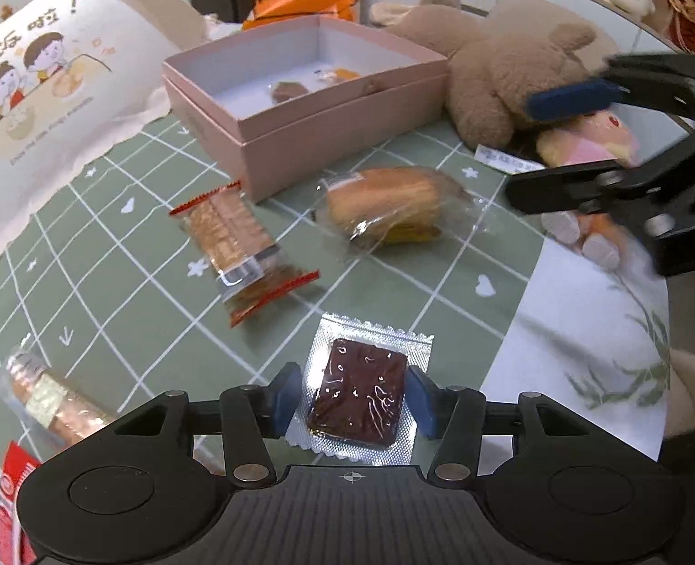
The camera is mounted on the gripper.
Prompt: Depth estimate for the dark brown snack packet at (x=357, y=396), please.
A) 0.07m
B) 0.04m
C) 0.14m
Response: C) 0.14m

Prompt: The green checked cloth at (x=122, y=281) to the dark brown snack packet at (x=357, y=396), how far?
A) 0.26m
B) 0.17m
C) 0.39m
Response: B) 0.17m

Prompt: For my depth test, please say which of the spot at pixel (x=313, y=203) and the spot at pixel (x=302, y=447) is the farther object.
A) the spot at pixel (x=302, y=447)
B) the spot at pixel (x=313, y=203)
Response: B) the spot at pixel (x=313, y=203)

